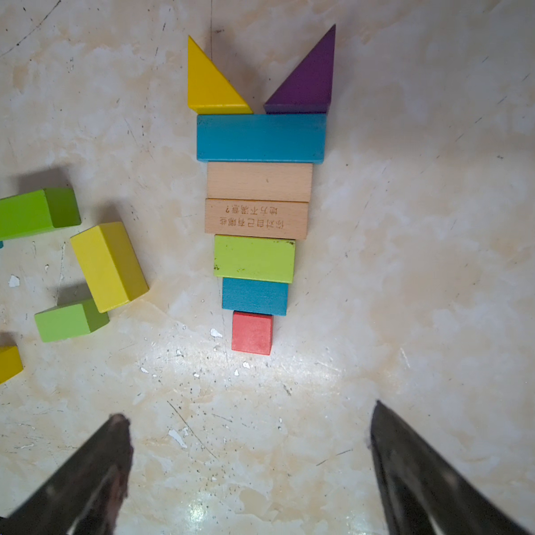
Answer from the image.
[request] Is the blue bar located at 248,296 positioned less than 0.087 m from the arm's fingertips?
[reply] No
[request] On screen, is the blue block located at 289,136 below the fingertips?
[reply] No
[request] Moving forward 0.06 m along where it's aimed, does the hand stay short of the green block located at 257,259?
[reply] Yes
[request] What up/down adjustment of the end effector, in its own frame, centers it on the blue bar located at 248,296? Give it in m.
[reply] 0.04 m down
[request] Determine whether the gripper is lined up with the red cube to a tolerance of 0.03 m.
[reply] No
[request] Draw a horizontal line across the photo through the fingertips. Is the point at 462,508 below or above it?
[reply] Below
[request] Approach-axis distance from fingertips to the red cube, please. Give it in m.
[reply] 0.12 m
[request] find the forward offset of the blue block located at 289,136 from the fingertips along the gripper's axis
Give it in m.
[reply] 0.15 m
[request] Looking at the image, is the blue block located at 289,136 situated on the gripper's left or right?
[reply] Right
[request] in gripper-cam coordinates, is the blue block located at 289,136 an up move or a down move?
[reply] Up
